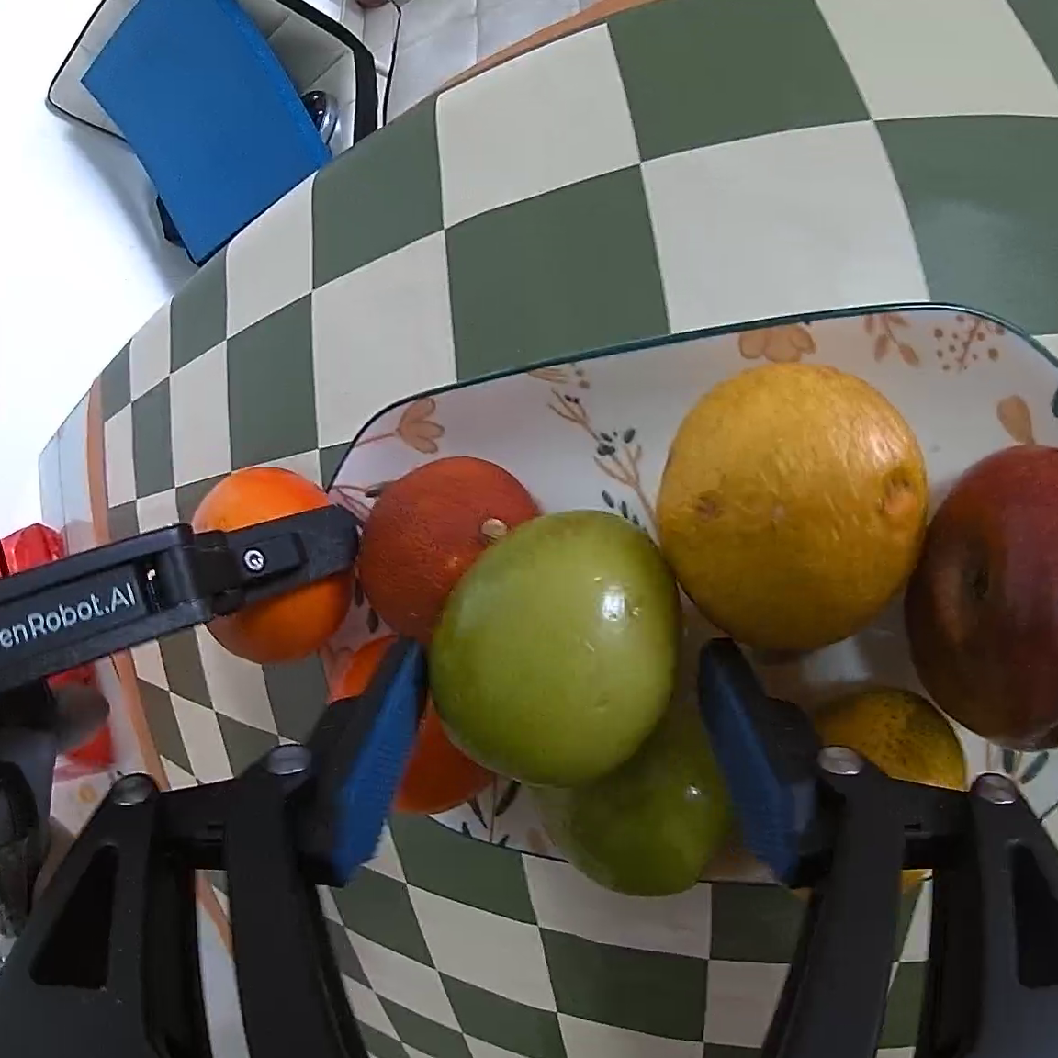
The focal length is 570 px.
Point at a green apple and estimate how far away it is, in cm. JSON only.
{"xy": [552, 656], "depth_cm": 9.8}
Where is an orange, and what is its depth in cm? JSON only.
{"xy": [287, 626], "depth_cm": 14.7}
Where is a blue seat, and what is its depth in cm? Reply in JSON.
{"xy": [195, 87], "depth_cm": 49.7}
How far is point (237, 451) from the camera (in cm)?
27.0
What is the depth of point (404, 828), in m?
0.238
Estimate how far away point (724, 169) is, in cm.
15.3
